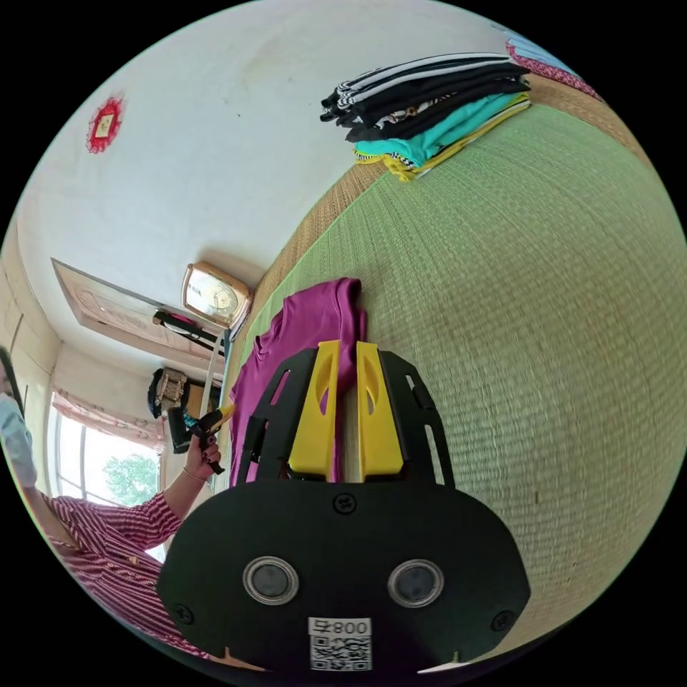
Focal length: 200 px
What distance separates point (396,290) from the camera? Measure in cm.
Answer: approximately 22.2 cm
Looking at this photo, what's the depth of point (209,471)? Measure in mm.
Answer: approximately 357 mm
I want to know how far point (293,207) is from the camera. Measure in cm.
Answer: approximately 61.5 cm
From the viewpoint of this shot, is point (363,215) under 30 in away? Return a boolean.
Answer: true
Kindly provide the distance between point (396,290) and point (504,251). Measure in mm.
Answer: approximately 124 mm
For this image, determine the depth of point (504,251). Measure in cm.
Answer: approximately 12.8 cm
